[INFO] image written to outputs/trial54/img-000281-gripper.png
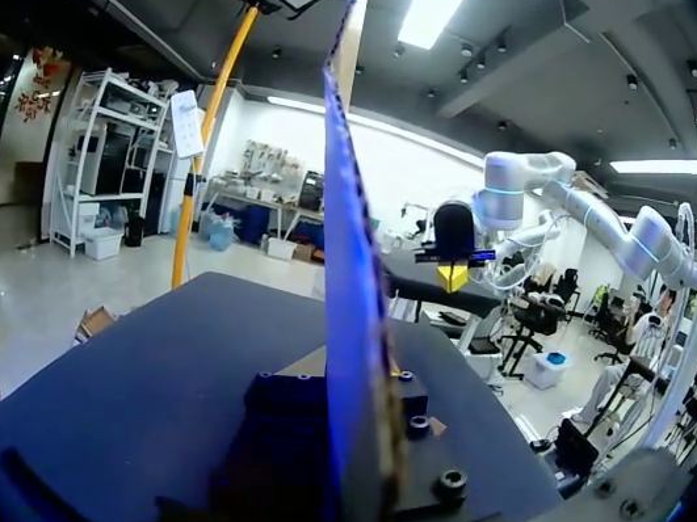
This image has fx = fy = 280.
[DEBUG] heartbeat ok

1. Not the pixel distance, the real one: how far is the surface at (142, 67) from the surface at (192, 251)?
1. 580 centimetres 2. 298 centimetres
2
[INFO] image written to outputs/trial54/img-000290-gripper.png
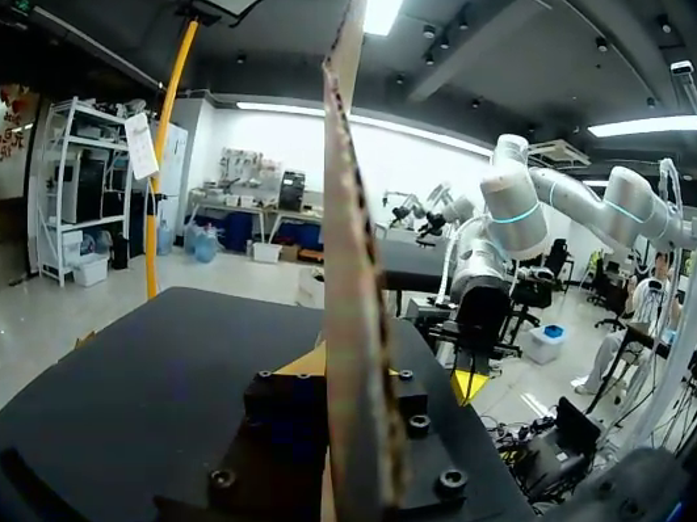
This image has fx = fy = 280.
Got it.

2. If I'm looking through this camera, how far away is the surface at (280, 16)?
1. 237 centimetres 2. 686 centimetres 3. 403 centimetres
1
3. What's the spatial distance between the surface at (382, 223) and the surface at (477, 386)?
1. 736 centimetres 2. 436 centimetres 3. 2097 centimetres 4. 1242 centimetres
2
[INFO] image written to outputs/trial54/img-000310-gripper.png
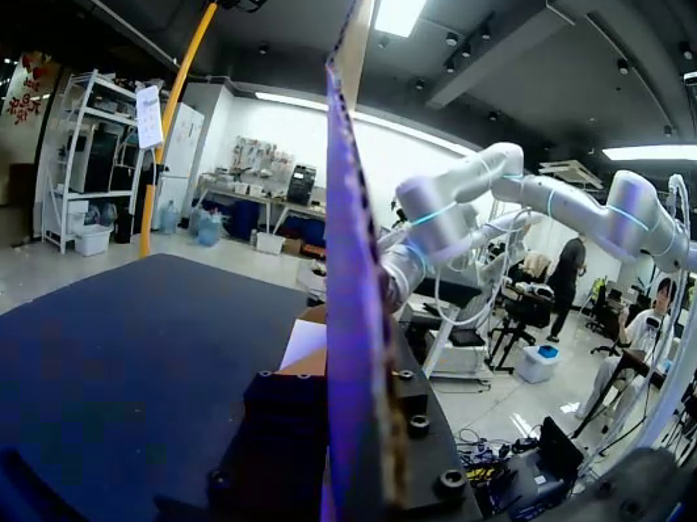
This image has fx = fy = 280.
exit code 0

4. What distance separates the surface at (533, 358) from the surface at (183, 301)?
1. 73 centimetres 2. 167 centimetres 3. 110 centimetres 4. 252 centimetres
4
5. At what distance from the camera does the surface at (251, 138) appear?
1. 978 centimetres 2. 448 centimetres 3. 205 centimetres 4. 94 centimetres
2
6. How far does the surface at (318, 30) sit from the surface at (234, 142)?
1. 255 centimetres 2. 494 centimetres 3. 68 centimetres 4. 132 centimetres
1
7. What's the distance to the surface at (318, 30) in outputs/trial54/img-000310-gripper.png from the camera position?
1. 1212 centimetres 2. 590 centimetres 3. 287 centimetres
3
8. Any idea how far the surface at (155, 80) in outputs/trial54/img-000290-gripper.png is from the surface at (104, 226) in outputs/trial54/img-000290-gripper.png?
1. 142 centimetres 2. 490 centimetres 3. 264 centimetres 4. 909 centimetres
3
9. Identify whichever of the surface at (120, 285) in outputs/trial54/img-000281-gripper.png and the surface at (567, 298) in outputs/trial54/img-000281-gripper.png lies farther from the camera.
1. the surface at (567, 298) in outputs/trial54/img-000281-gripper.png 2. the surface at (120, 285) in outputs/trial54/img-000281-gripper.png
1
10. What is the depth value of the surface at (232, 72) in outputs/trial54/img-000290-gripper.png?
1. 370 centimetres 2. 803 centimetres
1
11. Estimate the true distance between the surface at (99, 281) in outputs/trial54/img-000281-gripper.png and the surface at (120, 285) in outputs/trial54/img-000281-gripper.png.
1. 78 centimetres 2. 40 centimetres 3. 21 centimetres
3
